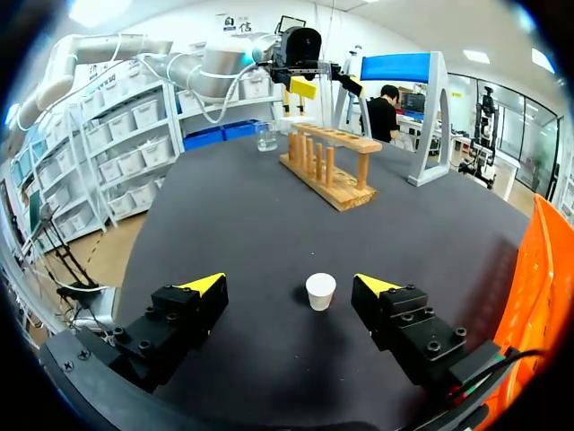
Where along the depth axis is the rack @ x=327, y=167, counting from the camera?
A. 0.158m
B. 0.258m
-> B
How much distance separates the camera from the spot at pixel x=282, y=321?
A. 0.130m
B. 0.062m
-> A
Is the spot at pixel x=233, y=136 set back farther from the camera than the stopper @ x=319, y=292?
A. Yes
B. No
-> A
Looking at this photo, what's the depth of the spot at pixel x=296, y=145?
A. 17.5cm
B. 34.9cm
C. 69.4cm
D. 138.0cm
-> B
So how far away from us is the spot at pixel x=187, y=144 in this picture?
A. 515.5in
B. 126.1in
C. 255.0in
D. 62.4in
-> D
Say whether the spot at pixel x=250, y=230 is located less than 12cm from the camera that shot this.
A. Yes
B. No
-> B
